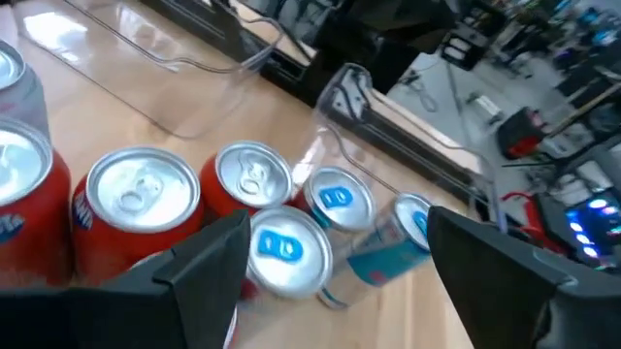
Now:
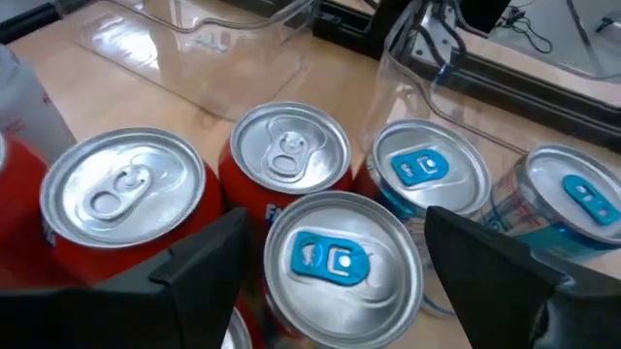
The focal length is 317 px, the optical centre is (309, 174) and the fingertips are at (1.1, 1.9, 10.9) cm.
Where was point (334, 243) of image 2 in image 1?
[283, 238]
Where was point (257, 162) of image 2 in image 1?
[232, 182]
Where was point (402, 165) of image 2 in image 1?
[325, 195]
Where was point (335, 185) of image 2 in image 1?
[283, 203]
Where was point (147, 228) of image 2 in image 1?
[159, 221]
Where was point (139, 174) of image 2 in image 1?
[154, 184]
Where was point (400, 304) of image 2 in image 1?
[317, 274]
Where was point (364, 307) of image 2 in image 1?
[297, 274]
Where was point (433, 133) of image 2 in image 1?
[346, 177]
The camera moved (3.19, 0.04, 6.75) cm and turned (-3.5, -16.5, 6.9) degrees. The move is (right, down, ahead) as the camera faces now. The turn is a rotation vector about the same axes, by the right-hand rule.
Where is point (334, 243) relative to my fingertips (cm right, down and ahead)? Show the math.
Match in image 1: (283, 238)
Lens distortion: small
With the camera's turn undone = (283, 238) rotated by (3.5, 16.5, -6.9) degrees = (382, 216)
Disparity in x = 382 - 334 = 48 px
Pixels from centre = 382 - 309 = 73 px
Depth = (focal length * move right - pixels from centre * move ahead) / disparity = (317 * 3.19 - 73 * 6.75) / 48 = (1011.23 - 492.75) / 48 = 518.48 / 48 = 10.8 cm
Right of the camera = (x - centre x) * depth / focal length = (334 - 309) * 10.8 / 317 = 0.9 cm
Down from the camera = (y - centre y) * depth / focal length = (243 - 174) * 10.8 / 317 = 2.4 cm
From the fingertips = (right, down, depth) - fingertips = (0.9, 2.4, 10.8) - (1.1, 1.9, 10.9) = (-0.2, 0.5, -0.1) cm
Is that point where the fingertips would close? yes
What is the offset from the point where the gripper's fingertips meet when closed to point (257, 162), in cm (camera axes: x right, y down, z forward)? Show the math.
Match in image 1: (232, 182)
Lens distortion: small
With the camera's turn undone = (232, 182) rotated by (3.5, 16.5, -6.9) degrees = (325, 166)
Disparity in x = 325 - 257 = 68 px
Pixels from centre = 325 - 309 = 16 px
Depth = (focal length * move right - pixels from centre * move ahead) / disparity = (317 * 3.19 - 16 * 6.75) / 68 = (1011.23 - 108) / 68 = 903.23 / 68 = 13.3 cm
Right of the camera = (x - centre x) * depth / focal length = (257 - 309) * 13.3 / 317 = -2.2 cm
Down from the camera = (y - centre y) * depth / focal length = (162 - 174) * 13.3 / 317 = -0.5 cm
From the fingertips = (right, down, depth) - fingertips = (-2.2, -0.5, 13.3) - (1.1, 1.9, 10.9) = (-3.3, -2.4, 2.4) cm
Is that point where the fingertips would close? no
